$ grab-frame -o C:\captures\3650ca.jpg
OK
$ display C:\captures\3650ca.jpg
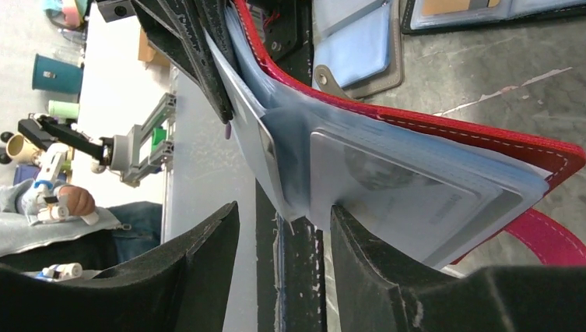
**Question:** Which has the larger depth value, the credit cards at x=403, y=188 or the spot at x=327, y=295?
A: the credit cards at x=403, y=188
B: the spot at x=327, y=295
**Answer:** B

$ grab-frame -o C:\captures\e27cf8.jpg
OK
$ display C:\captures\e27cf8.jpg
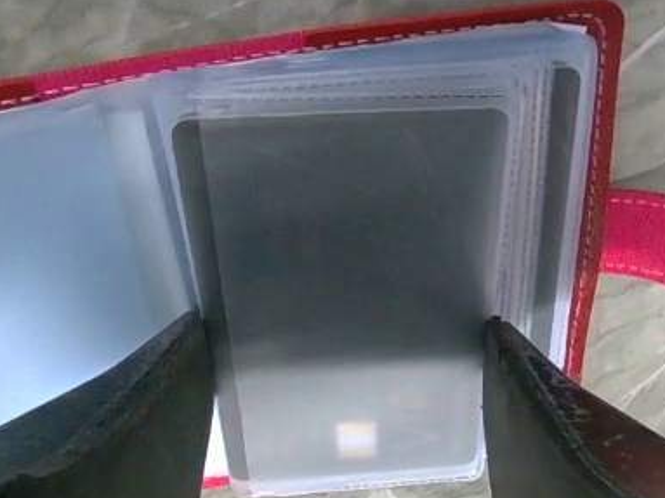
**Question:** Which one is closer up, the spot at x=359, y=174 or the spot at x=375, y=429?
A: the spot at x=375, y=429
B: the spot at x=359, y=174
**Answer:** B

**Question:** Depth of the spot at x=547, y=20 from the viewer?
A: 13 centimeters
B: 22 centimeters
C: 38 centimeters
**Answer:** A

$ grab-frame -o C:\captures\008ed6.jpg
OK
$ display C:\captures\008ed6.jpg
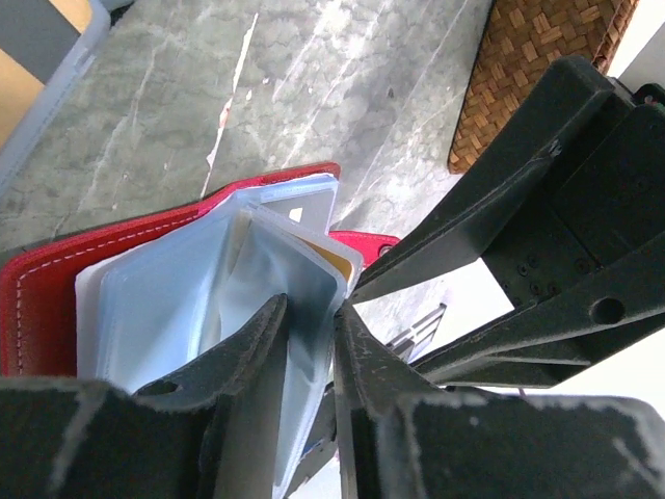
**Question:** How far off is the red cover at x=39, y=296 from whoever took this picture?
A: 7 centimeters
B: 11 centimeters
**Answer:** B

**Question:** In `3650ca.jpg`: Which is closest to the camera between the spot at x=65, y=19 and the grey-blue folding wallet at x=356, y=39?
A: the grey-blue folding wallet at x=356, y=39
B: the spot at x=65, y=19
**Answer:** A

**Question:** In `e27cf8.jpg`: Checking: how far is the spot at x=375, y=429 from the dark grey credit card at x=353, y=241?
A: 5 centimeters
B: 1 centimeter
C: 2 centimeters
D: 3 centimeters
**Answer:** A

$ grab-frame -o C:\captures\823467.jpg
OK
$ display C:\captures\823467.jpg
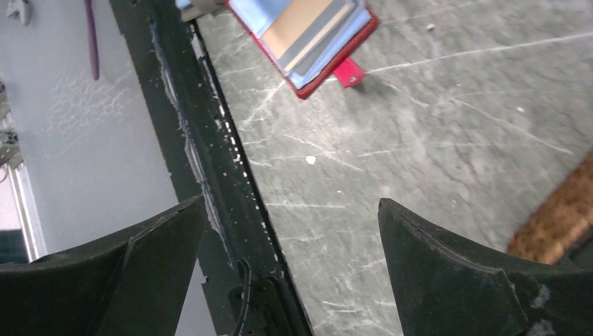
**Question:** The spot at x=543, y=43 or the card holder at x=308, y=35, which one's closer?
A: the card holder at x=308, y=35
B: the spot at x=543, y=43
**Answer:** B

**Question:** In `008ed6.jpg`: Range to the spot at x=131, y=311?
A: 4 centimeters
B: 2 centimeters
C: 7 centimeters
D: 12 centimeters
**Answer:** D

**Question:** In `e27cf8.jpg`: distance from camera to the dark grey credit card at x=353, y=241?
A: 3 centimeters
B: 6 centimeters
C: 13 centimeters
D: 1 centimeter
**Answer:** C

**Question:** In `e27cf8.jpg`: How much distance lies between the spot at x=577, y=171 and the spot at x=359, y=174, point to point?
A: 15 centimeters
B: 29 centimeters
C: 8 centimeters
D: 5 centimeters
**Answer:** D

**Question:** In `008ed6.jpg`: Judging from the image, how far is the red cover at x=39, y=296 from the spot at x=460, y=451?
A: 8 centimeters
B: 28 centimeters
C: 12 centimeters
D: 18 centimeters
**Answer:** C

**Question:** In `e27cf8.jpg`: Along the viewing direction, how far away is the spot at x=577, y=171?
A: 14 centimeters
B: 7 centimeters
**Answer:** A

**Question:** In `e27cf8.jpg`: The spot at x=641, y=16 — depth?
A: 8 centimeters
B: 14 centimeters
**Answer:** B

